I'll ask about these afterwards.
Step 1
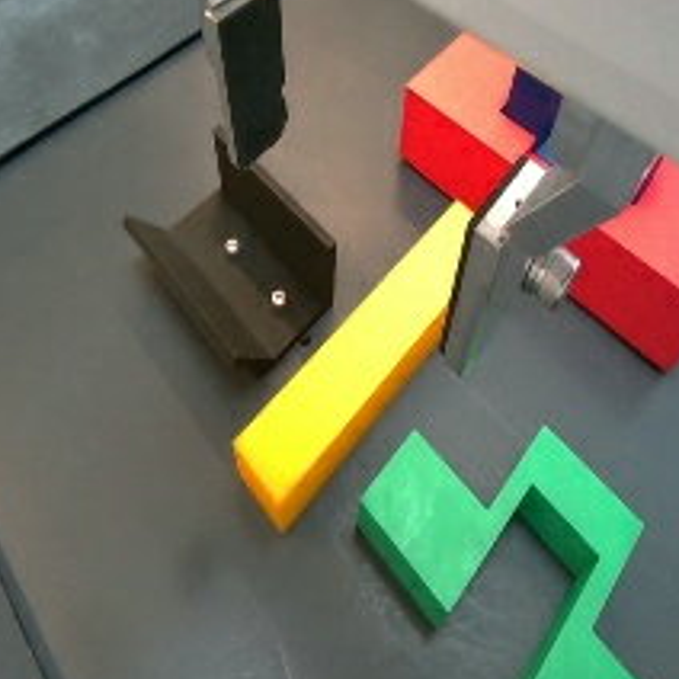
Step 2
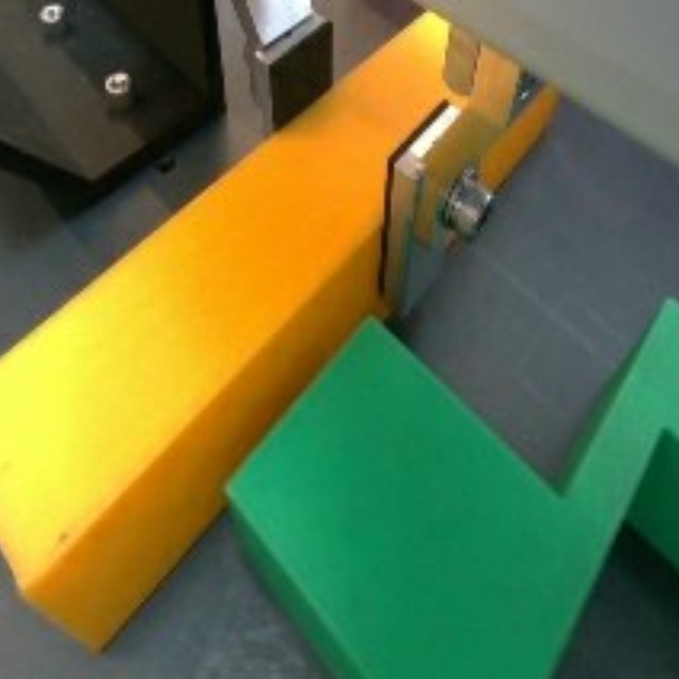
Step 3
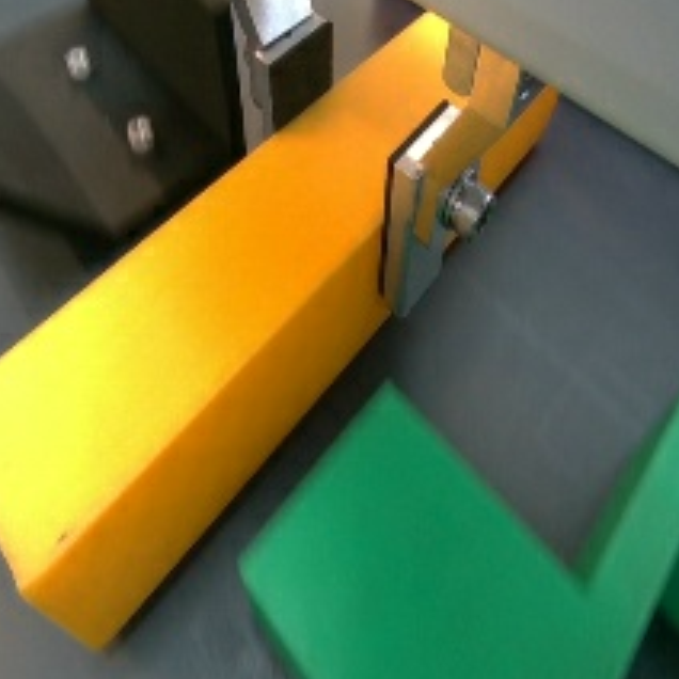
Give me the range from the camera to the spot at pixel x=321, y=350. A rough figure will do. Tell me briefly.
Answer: Roughly 5 inches.
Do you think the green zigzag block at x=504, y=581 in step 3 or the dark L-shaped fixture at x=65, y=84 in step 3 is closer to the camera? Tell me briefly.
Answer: The green zigzag block is closest.
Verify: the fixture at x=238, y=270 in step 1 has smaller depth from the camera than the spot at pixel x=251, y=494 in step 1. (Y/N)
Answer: N
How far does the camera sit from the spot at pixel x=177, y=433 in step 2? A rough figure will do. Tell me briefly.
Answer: Estimated at 4 inches.
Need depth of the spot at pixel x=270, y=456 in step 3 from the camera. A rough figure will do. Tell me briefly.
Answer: 5 inches, roughly.
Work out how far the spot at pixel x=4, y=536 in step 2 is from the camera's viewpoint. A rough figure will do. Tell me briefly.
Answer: It's roughly 3 inches from the lens.
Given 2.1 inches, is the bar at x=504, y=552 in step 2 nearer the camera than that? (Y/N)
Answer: N
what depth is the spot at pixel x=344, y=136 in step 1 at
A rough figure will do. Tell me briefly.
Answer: Around 17 inches.
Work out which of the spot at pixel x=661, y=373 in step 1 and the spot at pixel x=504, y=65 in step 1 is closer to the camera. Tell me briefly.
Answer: the spot at pixel x=661, y=373 in step 1
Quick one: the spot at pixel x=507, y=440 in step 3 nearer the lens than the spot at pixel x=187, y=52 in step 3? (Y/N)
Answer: Y
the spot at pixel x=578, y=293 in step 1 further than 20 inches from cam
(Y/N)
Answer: N
